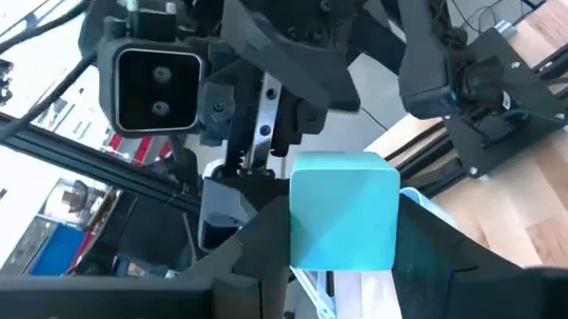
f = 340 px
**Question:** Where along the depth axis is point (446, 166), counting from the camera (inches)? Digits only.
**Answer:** 18.3

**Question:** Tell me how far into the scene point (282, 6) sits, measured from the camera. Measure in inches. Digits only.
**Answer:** 5.8

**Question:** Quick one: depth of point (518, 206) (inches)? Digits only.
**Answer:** 15.1

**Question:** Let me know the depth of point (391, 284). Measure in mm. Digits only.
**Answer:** 493

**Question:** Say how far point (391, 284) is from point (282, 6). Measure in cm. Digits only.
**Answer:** 45.3

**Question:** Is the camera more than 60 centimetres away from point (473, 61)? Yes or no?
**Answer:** No.

